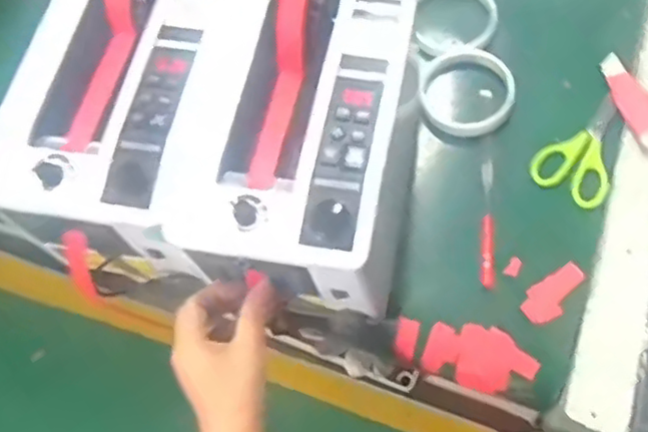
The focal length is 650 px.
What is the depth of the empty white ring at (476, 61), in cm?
58.9
